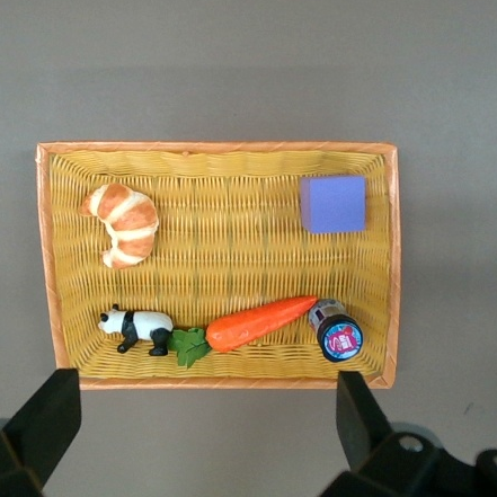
Advance the TCP 72 centimeters along its approach direction: would it remain short of the croissant? True or false?
False.
Advance the TCP 40 centimeters along its approach direction: would it remain short of the blue cube? True or false?
False.
Looking at the gripper, is the croissant off to its left or its right?
Left.
For a straight-on approach to the blue cube, what lateral and vertical repositioning does the gripper need first?
11.3 centimeters right, 7.0 centimeters up.
Robot, how far up or down in your own frame do you need to shift to line up with the croissant?
5.7 centimeters up.
